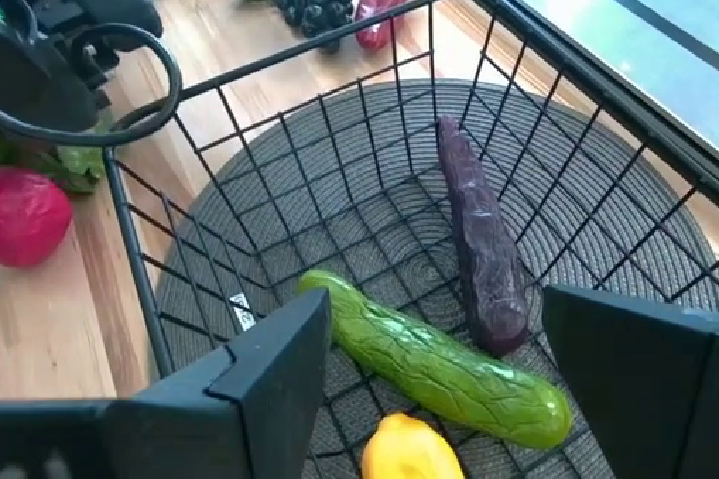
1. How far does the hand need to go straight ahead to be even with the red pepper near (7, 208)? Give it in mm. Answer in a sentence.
The forward offset of the red pepper near (7, 208) from the gripper's fingertips along the gripper's pointing direction is 181 millimeters.
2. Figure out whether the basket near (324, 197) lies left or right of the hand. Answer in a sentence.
With the gripper as reference, the basket near (324, 197) sits to the left.
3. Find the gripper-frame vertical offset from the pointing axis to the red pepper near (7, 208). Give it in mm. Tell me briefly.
It's 36 millimeters down in the gripper's frame.
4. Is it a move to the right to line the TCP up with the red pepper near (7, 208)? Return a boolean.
False
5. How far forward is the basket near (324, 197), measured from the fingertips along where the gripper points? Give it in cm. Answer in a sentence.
Looking down the gripper's axis, the fingertips are behind the basket near (324, 197) by 23.4 centimeters.
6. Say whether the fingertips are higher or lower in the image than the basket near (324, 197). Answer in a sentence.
In the image, the fingertips appear lower than the basket near (324, 197).
